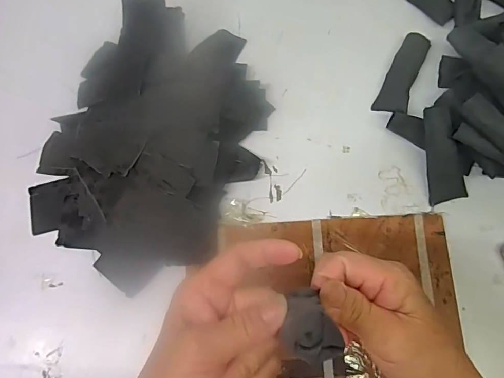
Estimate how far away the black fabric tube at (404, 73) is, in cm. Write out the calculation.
Opposite edges: (423, 35), (387, 112)
True size ~ 10.0 cm
Apparent size = sqrt((423 - 387)**2 + (112 - 35)**2) = 85 px
Focal length ~ 390 px
Depth = focal length * true size / apparent size = 390 * 10.0 / 85 = 45.9 cm
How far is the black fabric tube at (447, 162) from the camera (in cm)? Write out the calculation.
Opposite edges: (432, 106), (449, 200)
True size ~ 10.1 cm
Apparent size = sqrt((449 - 432)**2 + (200 - 106)**2) = 96 px
Depth = focal length * true size / apparent size = 390 * 10.1 / 96 = 41.0 cm
